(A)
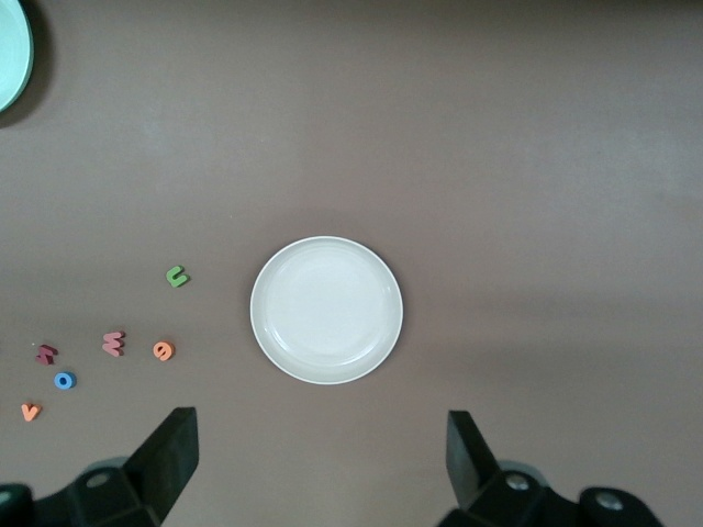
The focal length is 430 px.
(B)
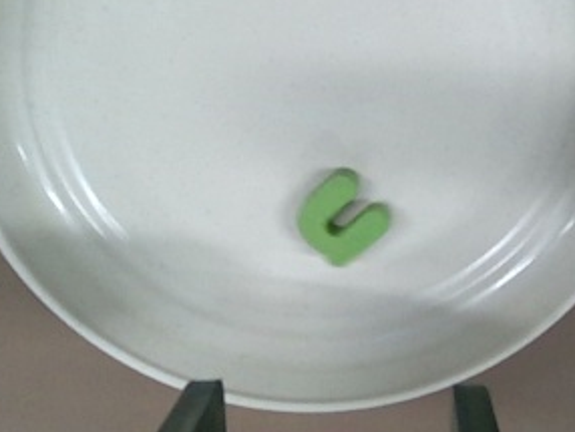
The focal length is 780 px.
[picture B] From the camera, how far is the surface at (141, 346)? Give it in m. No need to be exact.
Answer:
0.25
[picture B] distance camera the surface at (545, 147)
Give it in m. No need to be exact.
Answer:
0.23
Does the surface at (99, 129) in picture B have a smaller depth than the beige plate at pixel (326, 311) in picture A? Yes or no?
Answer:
yes
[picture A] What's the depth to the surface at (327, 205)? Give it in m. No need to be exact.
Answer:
0.56
